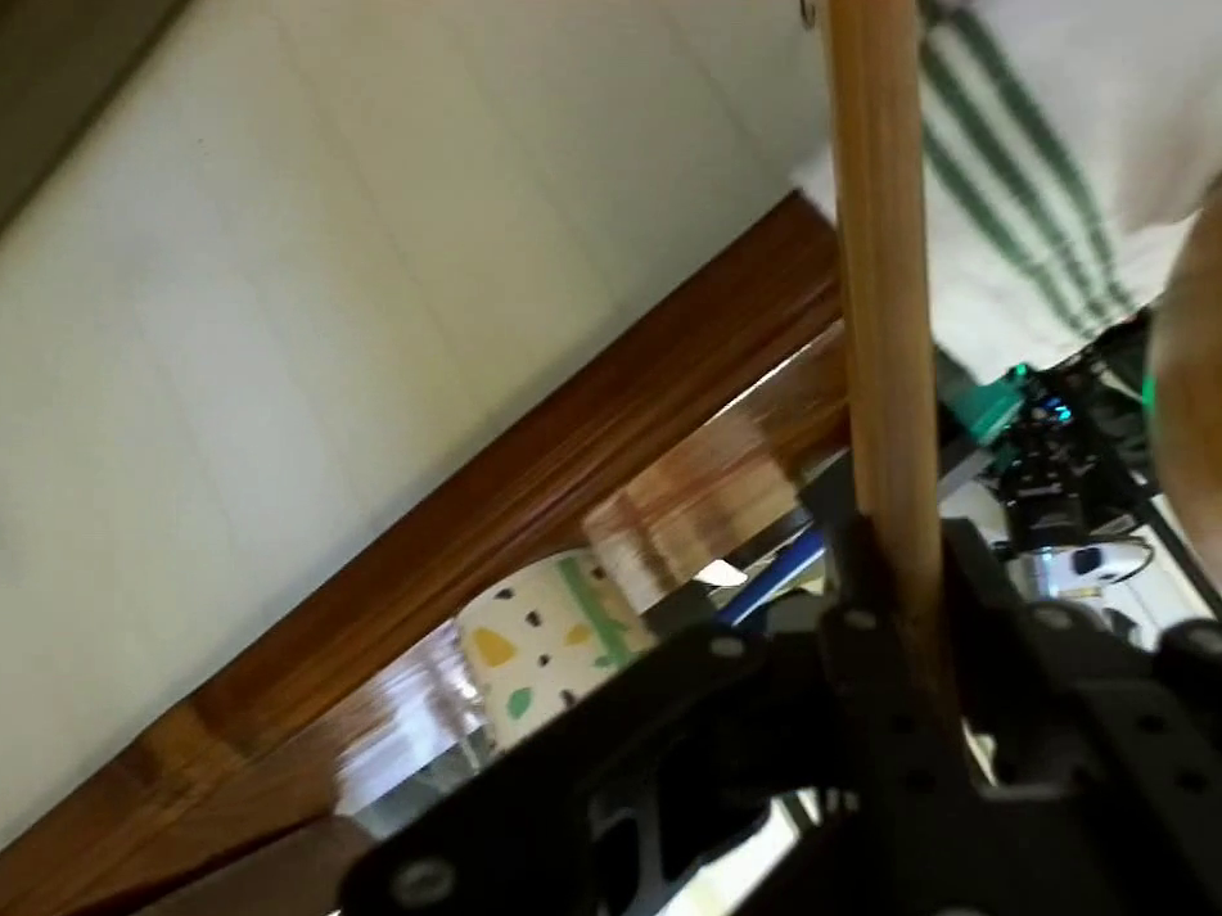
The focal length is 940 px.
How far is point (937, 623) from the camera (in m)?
0.15
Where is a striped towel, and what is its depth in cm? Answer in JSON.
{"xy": [1040, 189], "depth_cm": 26.7}
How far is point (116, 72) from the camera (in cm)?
51.1
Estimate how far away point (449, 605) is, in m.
0.34
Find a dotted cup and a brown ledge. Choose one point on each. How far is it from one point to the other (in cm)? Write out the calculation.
Dotted cup: at (539, 637), depth ≈ 33.4 cm
Brown ledge: at (524, 482), depth ≈ 31.4 cm
Difference in the image plane ≈ 5.6 cm
Depth difference = 33.4 - 31.4 = 2.0 cm
Straight-line distance = √(difference in the image plane² + depth difference²) = √(5.6² + 2.0²) = 5.9 cm
